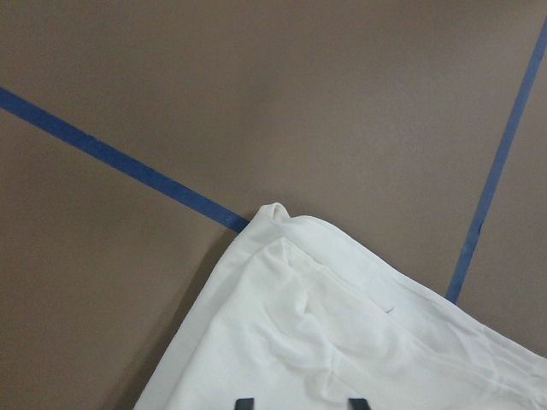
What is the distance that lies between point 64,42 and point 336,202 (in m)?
0.186

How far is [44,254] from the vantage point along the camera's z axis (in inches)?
8.32

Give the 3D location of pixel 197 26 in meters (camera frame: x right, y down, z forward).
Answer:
(-0.047, -0.111, 0.245)

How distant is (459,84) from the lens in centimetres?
29.4

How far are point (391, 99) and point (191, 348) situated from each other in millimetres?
208

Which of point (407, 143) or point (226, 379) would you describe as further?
point (407, 143)

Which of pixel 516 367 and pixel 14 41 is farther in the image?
pixel 516 367

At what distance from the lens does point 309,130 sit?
25.9 cm

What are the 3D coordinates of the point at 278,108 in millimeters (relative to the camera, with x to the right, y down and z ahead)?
(3, -63, 254)

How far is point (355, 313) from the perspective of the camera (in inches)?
9.97

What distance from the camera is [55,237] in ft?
0.701

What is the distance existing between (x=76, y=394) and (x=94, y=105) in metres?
0.157

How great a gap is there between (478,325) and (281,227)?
159 mm

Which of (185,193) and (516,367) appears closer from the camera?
(185,193)

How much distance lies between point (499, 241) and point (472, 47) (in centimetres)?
14.7

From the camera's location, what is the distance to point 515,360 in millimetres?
283

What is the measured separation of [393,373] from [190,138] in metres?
0.197

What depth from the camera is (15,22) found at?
218 millimetres

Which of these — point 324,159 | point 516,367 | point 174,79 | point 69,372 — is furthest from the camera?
point 516,367

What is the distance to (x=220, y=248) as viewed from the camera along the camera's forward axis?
9.34 inches

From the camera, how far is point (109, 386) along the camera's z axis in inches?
8.43

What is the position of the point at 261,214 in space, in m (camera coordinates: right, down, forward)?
(-0.008, 0.005, 0.241)

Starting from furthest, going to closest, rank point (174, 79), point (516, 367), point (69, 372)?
1. point (516, 367)
2. point (174, 79)
3. point (69, 372)
